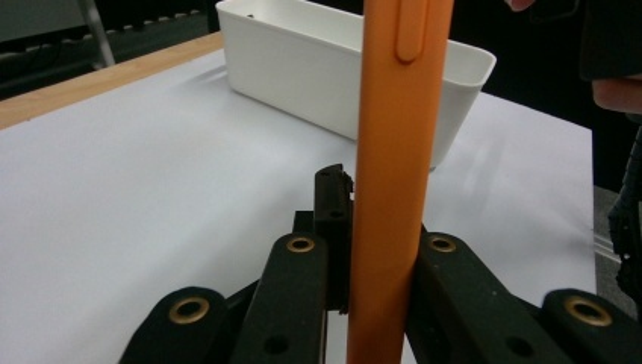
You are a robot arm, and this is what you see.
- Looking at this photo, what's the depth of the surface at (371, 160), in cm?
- About 6.1 cm from the camera.
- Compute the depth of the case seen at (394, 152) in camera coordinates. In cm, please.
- Around 6.0 cm.
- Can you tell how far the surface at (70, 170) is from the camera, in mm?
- About 277 mm.
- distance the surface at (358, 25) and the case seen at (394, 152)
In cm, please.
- Best guess: 34.5 cm.
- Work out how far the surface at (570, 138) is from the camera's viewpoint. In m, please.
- 0.401 m.
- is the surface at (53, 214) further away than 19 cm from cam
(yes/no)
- yes
